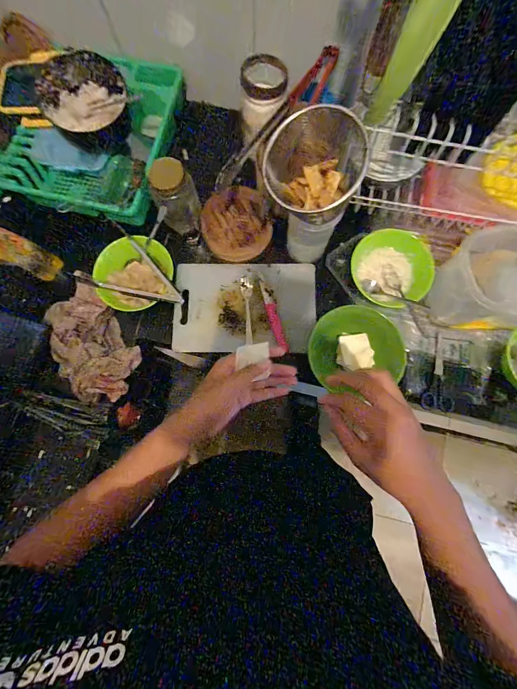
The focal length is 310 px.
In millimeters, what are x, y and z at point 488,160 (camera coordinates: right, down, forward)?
(432, -346, 580)

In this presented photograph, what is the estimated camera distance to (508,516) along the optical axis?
49.68 inches

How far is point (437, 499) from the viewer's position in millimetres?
338

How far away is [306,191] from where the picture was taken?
18.38 inches

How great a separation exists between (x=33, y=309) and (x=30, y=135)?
380 millimetres

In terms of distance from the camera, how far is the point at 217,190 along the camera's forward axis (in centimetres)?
60.1

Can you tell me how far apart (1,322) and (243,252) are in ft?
1.541

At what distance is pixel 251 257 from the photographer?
0.662 metres

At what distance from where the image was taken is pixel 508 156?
556 mm

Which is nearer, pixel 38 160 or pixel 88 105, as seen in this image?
pixel 88 105

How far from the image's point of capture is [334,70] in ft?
1.774

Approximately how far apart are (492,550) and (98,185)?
1854 millimetres

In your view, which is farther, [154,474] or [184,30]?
[184,30]

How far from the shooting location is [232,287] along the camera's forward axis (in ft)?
2.113

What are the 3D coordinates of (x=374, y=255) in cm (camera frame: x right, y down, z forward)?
(22.6, -17.3, 60.1)

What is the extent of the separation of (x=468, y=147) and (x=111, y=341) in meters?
0.678

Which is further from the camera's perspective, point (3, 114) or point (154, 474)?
point (3, 114)

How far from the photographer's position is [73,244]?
25.51 inches

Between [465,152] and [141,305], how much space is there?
0.603 metres

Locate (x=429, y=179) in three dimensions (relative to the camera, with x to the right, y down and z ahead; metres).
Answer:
(0.338, -0.327, 0.610)

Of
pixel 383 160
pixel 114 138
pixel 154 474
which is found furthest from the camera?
pixel 114 138

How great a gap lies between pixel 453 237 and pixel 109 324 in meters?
0.703

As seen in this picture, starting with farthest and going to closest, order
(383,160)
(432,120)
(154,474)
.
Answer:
1. (383,160)
2. (432,120)
3. (154,474)
